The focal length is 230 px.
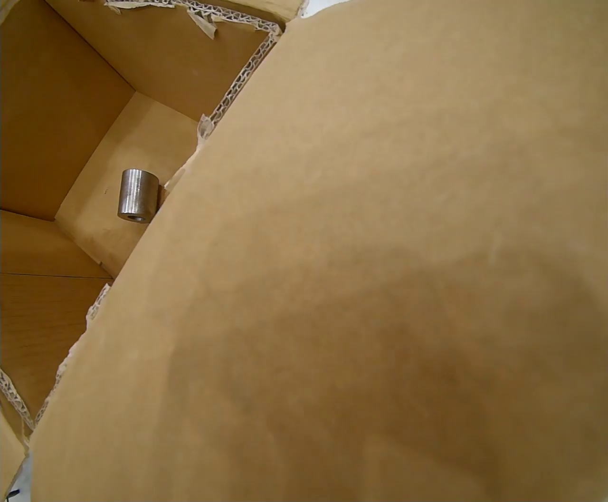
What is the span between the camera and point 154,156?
300 mm

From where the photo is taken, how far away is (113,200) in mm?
301

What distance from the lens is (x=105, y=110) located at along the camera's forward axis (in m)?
0.304

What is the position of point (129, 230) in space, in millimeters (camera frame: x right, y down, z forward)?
(-215, -27, 290)

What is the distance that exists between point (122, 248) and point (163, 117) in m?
0.187

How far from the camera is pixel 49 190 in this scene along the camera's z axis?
0.297 meters

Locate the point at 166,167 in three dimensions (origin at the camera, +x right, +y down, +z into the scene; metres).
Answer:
(-0.172, -0.111, 0.295)

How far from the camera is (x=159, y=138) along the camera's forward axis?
11.93 inches

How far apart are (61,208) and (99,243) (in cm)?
10.0

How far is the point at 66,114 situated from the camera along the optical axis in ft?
0.893

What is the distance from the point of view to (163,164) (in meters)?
0.296

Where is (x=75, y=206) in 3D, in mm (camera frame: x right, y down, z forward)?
(-315, -66, 311)

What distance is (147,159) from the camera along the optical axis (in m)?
0.301

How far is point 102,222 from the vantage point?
299mm
